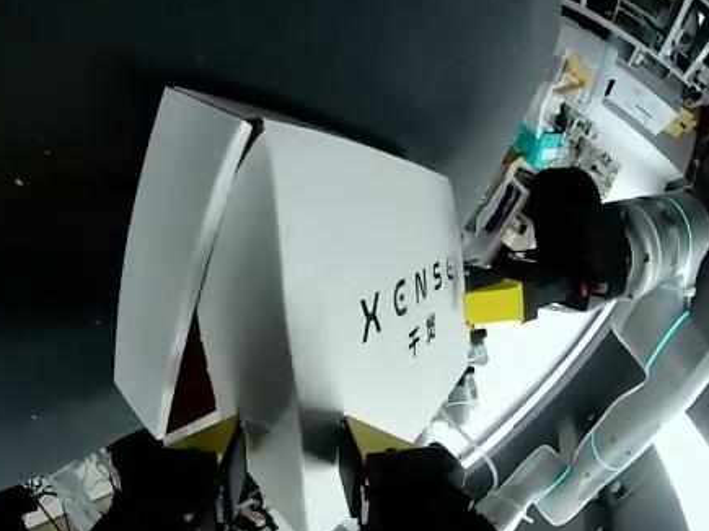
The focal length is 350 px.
[INFO] the point at [391, 96] depth estimate: 19.2cm.
[INFO] viewer distance to the point at [268, 199]: 8.5cm.
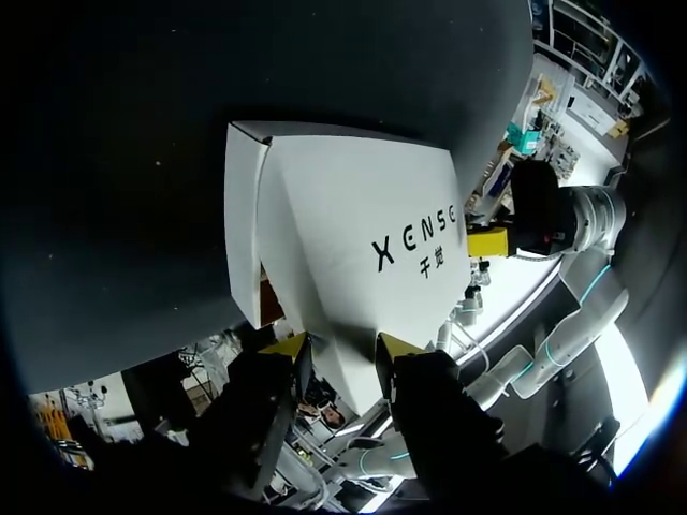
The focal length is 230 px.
[INFO] the point at [399, 114] depth estimate: 17.0cm.
[INFO] viewer distance to the point at [428, 109]: 19.0cm.
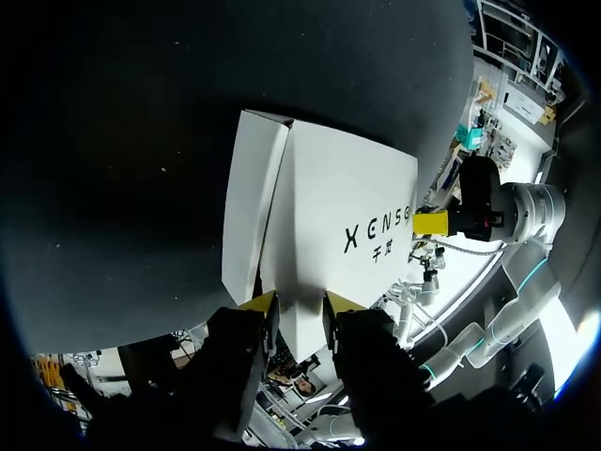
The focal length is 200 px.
[INFO] the point at [142, 157] depth estimate: 7.0cm.
[INFO] viewer distance to the point at [319, 186]: 8.8cm.
